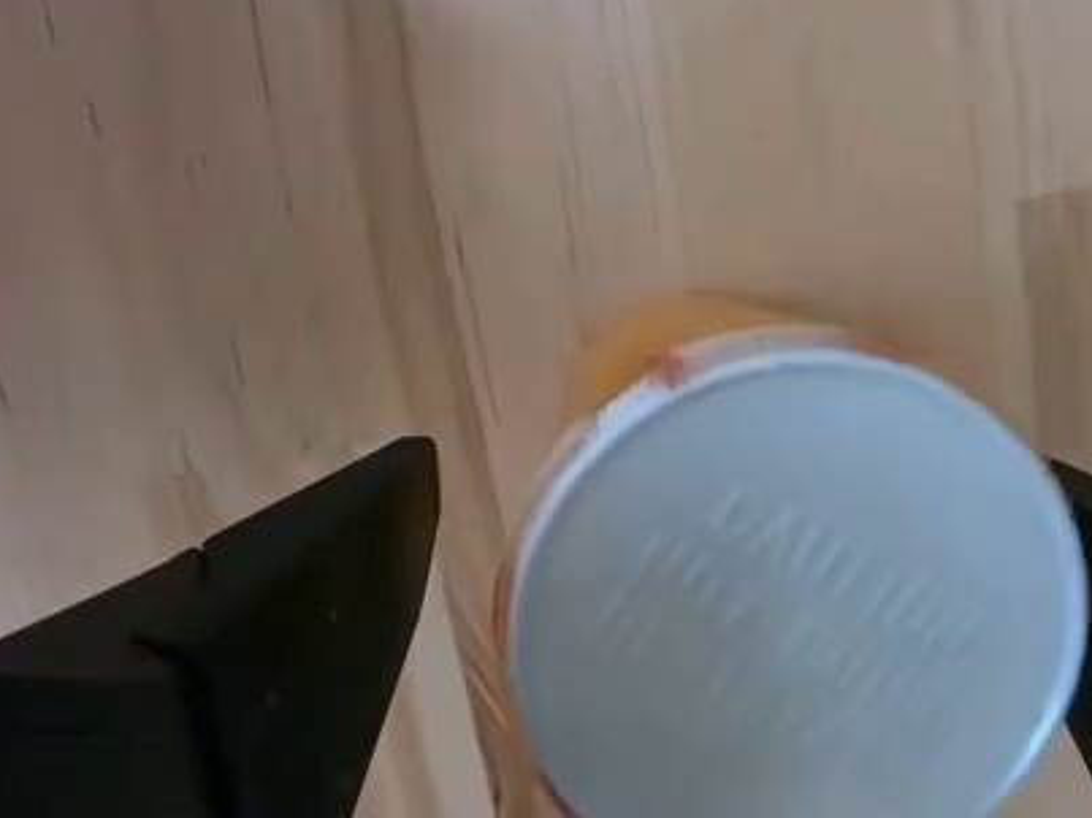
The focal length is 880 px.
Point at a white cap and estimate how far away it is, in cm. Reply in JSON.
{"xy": [798, 637], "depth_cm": 6.7}
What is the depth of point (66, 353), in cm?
12.5
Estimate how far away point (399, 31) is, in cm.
12.2
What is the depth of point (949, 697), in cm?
6.8
